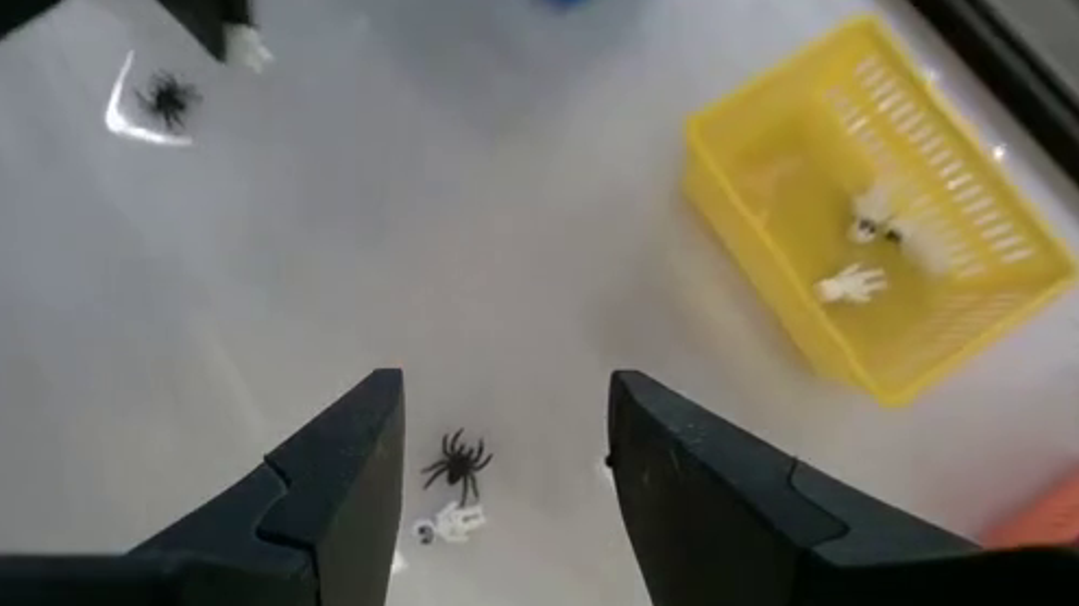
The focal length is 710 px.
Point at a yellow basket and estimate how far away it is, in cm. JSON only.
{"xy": [840, 127], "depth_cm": 36.9}
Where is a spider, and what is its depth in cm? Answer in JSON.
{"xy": [463, 461], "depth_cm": 34.2}
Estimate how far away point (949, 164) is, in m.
0.330
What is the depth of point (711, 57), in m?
0.388
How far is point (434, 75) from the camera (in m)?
0.386
